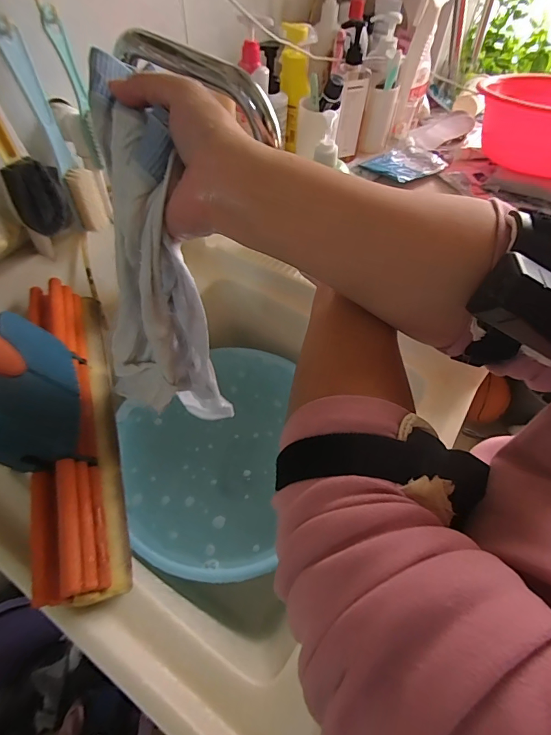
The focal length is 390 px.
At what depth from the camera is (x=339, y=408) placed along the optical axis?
0.630 feet

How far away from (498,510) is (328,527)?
8.7 cm

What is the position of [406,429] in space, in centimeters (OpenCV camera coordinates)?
(6.5, 3.1, 19.2)

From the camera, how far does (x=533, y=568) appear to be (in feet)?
0.49

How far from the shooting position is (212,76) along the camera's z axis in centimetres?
31.9

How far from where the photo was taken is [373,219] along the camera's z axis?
21.6cm

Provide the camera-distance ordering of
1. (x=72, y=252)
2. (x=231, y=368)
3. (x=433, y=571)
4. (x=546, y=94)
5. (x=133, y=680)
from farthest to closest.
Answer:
(x=546, y=94)
(x=231, y=368)
(x=72, y=252)
(x=133, y=680)
(x=433, y=571)

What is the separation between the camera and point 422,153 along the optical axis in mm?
766

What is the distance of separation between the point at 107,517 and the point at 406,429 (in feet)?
1.03

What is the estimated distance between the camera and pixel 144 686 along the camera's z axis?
327mm

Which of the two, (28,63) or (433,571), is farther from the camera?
(28,63)

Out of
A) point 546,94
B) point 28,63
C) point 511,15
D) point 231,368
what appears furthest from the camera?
point 511,15

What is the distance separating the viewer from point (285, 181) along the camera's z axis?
218mm

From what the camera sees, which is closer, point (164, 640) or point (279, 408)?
point (164, 640)

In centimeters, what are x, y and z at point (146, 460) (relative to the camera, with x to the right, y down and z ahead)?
(-17.9, 12.9, 53.9)

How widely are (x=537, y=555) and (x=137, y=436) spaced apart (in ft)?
1.64

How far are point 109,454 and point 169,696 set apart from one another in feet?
0.74

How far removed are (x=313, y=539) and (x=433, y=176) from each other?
29.54 inches

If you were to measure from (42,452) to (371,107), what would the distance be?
0.76 metres

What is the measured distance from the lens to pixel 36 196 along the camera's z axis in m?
0.44

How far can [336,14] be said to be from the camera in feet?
2.42

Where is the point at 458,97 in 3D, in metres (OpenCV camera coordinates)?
(0.389, -0.574, 0.829)

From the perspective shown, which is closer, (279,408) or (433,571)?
(433,571)
